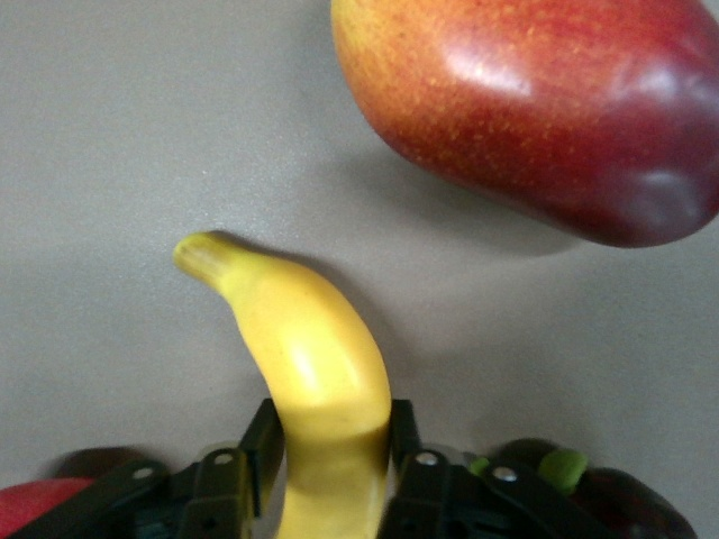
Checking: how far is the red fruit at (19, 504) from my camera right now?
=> About 14.7 centimetres.
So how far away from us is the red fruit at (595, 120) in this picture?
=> About 9.5 centimetres.
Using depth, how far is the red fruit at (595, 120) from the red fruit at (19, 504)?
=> About 20.9 centimetres.
